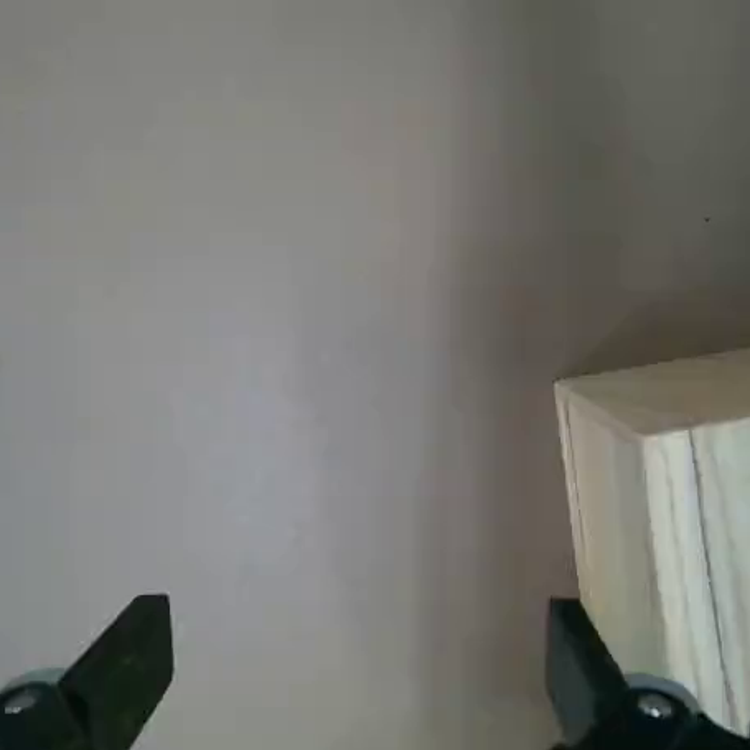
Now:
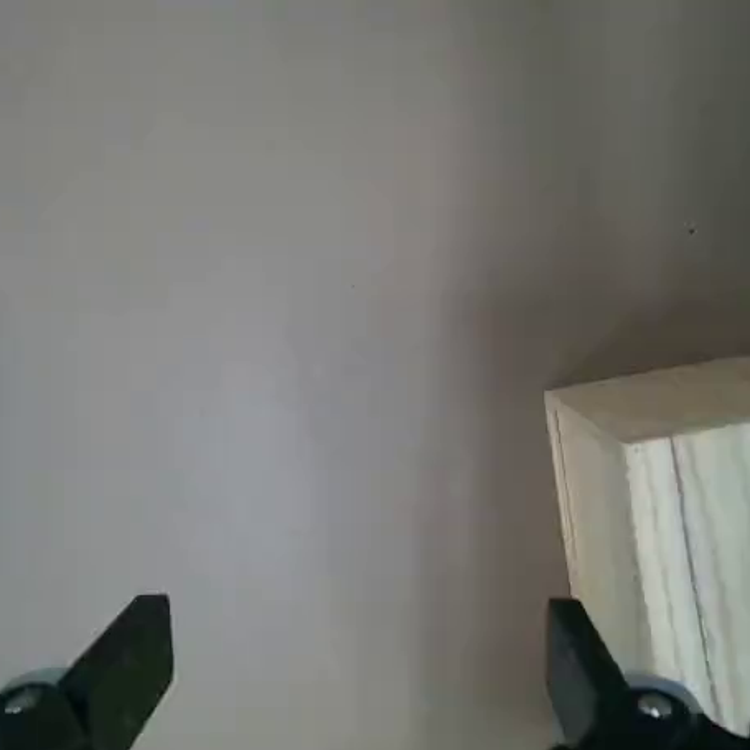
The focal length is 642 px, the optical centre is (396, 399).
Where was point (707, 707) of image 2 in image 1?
[718, 707]
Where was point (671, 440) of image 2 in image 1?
[690, 433]
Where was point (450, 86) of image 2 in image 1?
[461, 69]
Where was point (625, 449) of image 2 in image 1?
[642, 441]
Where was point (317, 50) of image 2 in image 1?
[325, 30]
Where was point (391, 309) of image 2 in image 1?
[399, 297]
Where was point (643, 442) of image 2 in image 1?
[661, 434]
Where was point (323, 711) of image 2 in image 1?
[327, 704]
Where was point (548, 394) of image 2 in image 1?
[557, 385]
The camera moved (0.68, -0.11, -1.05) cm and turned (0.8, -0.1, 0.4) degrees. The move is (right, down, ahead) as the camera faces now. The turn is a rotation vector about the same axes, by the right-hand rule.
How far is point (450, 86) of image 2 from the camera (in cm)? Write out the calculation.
Same point in image 1: (461, 69)
Lens distortion: small
With the camera's turn undone = (461, 69) rotated by (-0.8, 0.1, -0.4) degrees = (459, 80)
Disparity in x = 459 − 450 = 9 px, too small to triangulate
Depth ≈ 53.6 cm
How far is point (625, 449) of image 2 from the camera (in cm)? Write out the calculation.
Same point in image 1: (642, 441)
Lens distortion: small
With the camera's turn undone = (642, 441) rotated by (-0.8, 0.1, -0.4) degrees = (644, 448)
Disparity in x = 644 − 625 = 19 px
Pixels from centre = 644 − 396 = 248 px
Depth = (focal length × move right − pixels from centre × move ahead) / disparity = (642 × 0.68 − 248 × (-1.05)) / 19 = (436.56 − (-260.4)) / 19 = 696.96 / 19 = 36.7 cm
